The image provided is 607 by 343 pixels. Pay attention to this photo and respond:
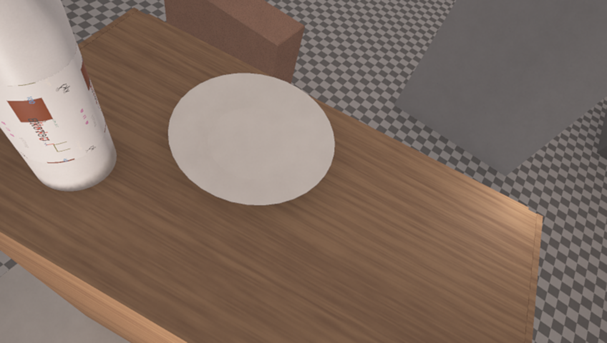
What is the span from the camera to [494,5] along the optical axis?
1647mm

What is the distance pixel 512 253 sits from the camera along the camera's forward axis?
0.347 m

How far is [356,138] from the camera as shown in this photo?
38.3 centimetres

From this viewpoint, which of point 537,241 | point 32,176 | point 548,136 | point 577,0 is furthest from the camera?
point 548,136

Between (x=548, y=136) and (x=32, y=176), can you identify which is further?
(x=548, y=136)

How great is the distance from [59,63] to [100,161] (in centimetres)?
9.8

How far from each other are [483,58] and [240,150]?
1836mm

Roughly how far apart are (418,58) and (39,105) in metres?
2.704

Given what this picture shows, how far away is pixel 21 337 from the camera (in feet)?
2.153

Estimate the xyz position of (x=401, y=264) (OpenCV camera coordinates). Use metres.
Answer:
(0.084, 0.079, 0.318)

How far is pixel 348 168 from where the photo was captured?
36.0 centimetres

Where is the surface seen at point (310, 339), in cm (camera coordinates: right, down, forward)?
(0.5, 12.2, 27.0)

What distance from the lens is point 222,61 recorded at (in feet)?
1.323

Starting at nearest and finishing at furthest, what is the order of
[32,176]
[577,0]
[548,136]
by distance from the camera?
1. [32,176]
2. [577,0]
3. [548,136]

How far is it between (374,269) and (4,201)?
290mm

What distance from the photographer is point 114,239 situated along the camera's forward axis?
11.00 inches

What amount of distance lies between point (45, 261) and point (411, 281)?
0.286 m

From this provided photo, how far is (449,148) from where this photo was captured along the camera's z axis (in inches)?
87.20

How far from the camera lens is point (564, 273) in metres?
1.905

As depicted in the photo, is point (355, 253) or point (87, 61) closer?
point (355, 253)

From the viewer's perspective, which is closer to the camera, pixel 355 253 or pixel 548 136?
pixel 355 253

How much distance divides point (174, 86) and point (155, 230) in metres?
0.155

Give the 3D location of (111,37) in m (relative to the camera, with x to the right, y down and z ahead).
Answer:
(-0.201, -0.140, 0.388)
